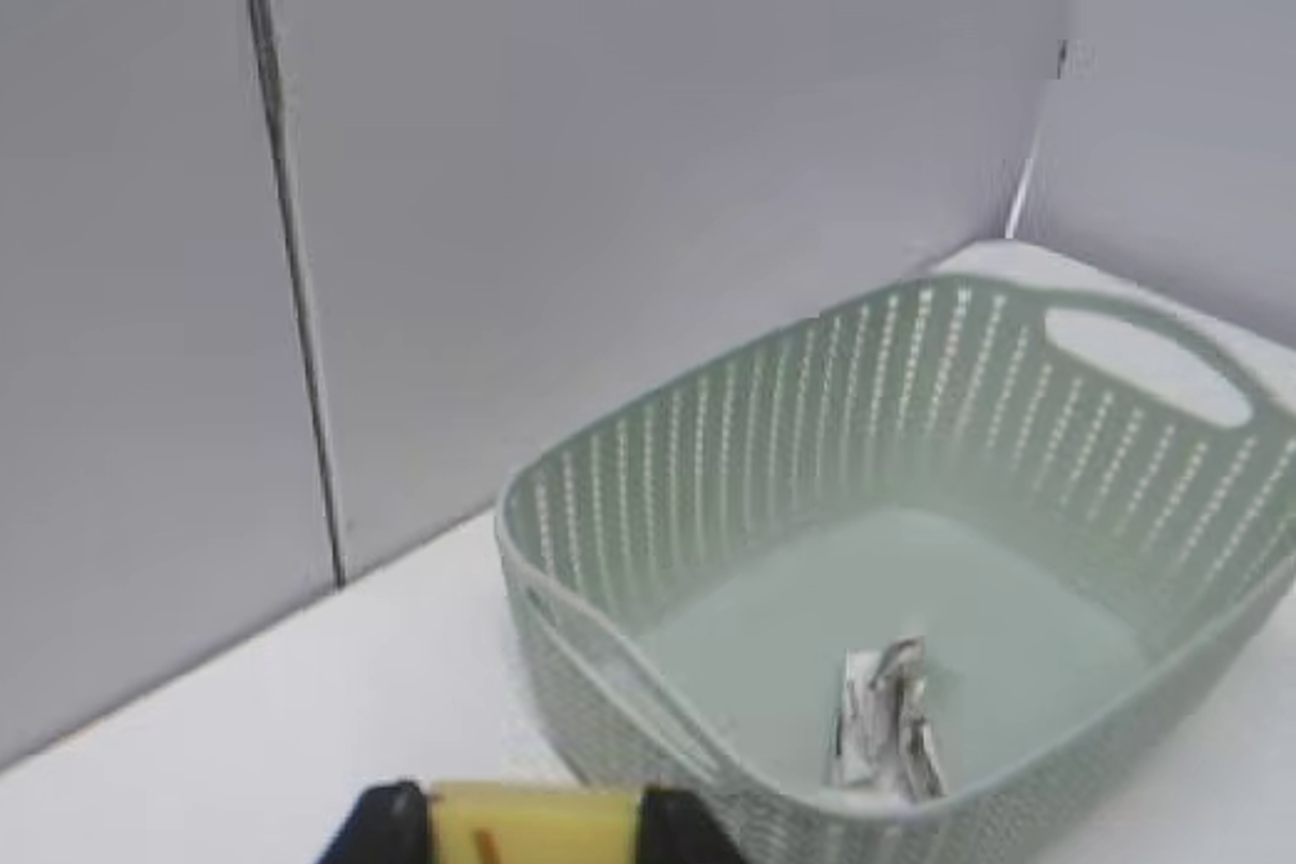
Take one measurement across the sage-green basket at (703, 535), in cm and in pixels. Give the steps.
True span ~ 15.8 cm
Edge pixels: (765, 339), (1083, 816)
Span in pixels = sqrt((1083 - 765)**2 + (816 - 339)**2) = 573 px
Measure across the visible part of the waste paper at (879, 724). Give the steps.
True span ~ 2.5 cm
Edge pixels: (835, 731), (926, 718)
Span in pixels = sqrt((926 - 835)**2 + (731 - 718)**2) = 92 px
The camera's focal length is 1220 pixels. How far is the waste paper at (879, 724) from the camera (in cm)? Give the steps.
Distance from the camera = focal length * true span / span in pixels = 1220 * 2.5 / 92 = 33.2 cm
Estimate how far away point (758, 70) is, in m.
0.425
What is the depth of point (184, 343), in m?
0.328
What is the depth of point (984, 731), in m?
0.365
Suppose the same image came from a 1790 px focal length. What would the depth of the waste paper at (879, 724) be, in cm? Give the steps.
Distance from the camera = focal length * true span / span in pixels = 1790 * 2.5 / 92 = 48.6 cm
